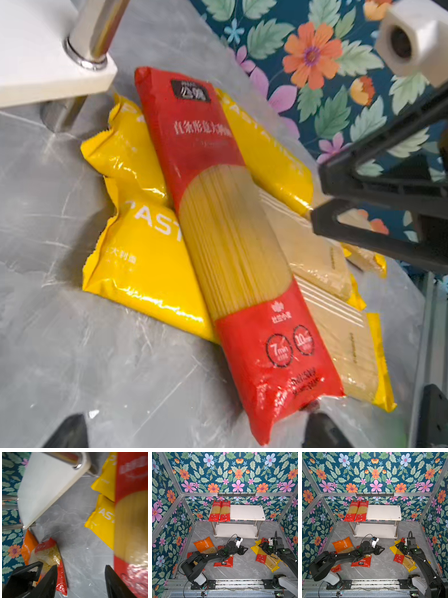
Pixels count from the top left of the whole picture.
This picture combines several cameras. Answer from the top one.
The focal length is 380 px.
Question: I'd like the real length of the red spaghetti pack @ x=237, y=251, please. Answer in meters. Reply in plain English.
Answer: The physical length of the red spaghetti pack @ x=237, y=251 comes to roughly 0.273 m.

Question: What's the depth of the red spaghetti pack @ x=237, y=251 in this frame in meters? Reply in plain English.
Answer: Along the camera's viewing axis, the red spaghetti pack @ x=237, y=251 is 0.284 m out.

